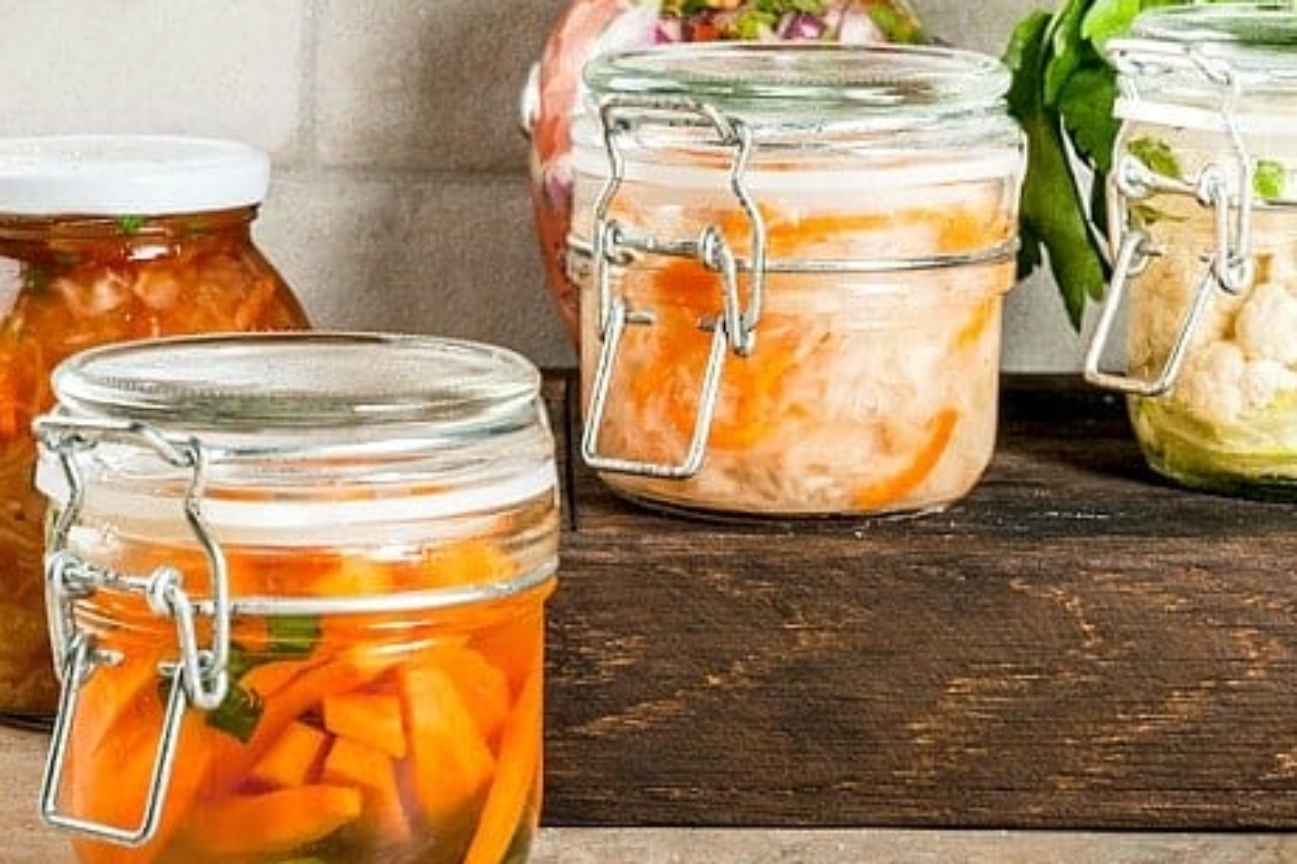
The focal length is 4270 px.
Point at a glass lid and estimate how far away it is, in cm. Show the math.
Location: (308, 389)
Edge pixels: (54, 384), (538, 389)
Size in the image = √((538 − 54)² + (389 − 384)²) = 484 px
Physical size ≈ 9.8 cm
Distance = focal length × physical size ÷ size in the image = 4270 × 9.8 ÷ 484 = 86.5 cm
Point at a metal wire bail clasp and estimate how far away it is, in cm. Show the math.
Location: (156, 592)
Edge pixels: (128, 423), (128, 840)
Size in the image = 840 − 423 = 417 px
Physical size ≈ 8.3 cm
Distance = focal length × physical size ÷ size in the image = 4270 × 8.3 ÷ 417 = 85.0 cm
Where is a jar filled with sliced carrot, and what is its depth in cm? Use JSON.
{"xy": [299, 631], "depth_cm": 84.3}
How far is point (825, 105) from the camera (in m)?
0.935
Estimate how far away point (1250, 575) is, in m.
0.930
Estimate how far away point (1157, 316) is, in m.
0.982
